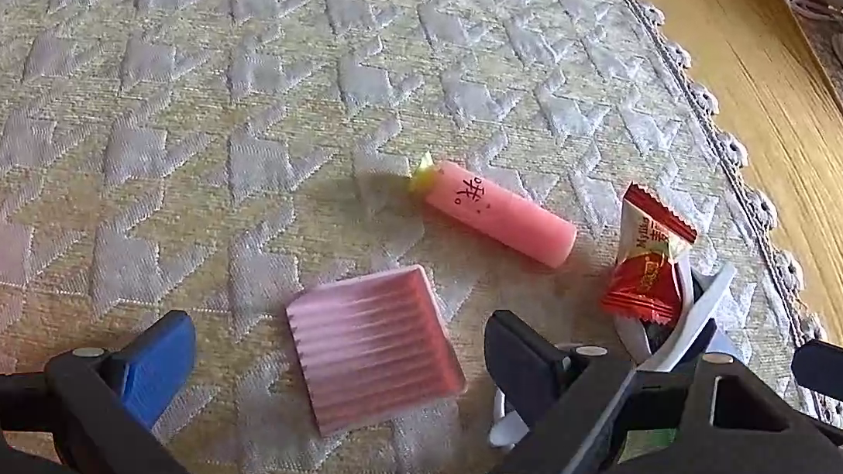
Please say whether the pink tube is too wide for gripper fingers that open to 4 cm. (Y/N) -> N.
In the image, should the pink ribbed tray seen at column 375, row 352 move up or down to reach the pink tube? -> Up.
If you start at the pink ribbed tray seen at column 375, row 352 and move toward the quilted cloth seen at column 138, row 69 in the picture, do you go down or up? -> Up.
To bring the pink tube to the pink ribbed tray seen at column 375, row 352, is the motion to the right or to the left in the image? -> Left.
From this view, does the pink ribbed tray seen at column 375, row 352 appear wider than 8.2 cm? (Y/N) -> N.
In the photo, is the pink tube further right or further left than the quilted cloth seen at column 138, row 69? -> Right.
